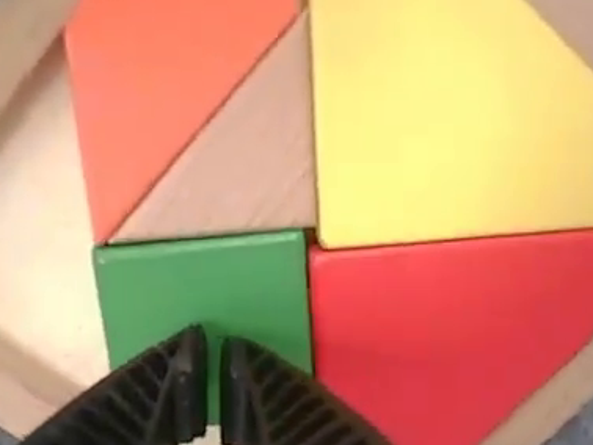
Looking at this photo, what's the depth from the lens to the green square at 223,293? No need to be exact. 12 cm
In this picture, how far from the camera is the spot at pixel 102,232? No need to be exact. 11 cm
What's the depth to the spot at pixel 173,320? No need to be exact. 12 cm
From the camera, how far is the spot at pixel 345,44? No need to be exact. 11 cm
